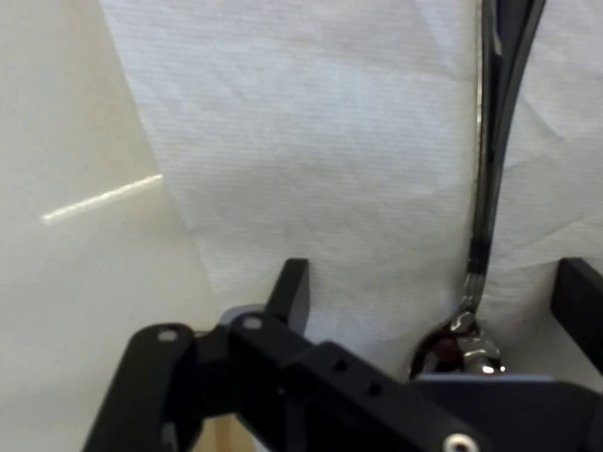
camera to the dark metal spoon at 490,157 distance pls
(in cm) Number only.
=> 13.5
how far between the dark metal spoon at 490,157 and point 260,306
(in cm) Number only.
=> 8.5
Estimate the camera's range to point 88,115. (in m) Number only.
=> 0.140
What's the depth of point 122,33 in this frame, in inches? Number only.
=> 5.2
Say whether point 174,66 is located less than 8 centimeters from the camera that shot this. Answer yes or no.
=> No
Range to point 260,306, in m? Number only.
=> 0.149
